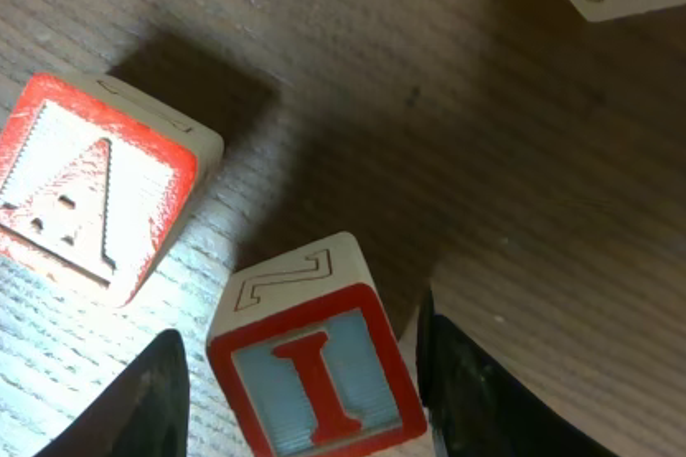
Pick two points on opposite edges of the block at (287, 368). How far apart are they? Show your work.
True span ≈ 2.9 cm
Endpoints: (225, 393), (390, 329)
Span in pixels = √((390 - 225)² + (393 - 329)²) = 177 px
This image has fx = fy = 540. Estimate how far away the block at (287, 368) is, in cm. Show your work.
Depth = focal length × true span / span in pixels = 540 × 2.9 / 177 = 8.8 cm
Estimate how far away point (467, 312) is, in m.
0.119
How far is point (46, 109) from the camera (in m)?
0.083
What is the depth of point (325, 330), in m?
0.087
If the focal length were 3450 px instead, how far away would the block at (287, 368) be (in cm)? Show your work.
Depth = focal length × true span / span in pixels = 3450 × 2.9 / 177 = 56.5 cm
